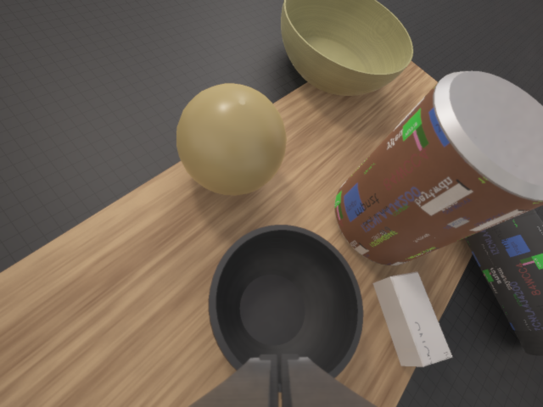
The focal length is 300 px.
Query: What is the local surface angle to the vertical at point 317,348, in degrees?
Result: 35°
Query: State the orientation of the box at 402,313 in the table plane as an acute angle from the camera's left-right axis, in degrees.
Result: 78°
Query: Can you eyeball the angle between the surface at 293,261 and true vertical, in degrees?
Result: 42°
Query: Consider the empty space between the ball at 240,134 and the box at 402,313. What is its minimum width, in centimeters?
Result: 10 cm
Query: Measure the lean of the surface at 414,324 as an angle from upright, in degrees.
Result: 89°
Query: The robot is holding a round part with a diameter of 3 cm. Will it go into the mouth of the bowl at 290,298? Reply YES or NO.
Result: YES
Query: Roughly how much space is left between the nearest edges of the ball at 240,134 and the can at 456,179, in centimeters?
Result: 5 cm
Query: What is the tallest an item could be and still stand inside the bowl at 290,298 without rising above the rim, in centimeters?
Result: 3 cm
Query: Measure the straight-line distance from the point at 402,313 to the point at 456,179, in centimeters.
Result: 9 cm
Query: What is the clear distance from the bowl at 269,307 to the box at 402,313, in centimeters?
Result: 3 cm
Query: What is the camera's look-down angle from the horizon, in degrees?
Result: 59°
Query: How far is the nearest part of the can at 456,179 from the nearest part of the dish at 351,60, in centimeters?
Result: 7 cm
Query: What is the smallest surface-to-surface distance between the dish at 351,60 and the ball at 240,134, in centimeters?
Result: 7 cm
